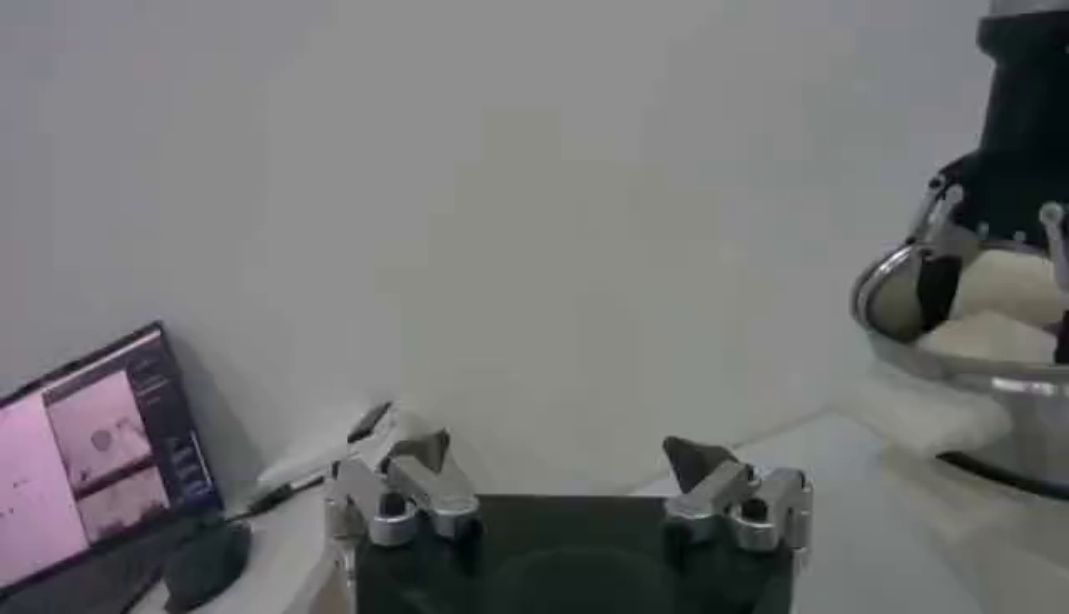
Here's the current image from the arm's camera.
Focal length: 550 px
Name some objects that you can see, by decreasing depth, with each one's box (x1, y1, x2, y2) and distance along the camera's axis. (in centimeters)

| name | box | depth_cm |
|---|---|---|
| laptop | [0, 322, 222, 614] | 72.5 |
| black computer mouse | [164, 522, 252, 614] | 47.9 |
| white sponge | [949, 250, 1069, 329] | 38.6 |
| white sponge | [832, 312, 1056, 457] | 29.2 |
| metal bowl | [852, 245, 1069, 499] | 26.7 |

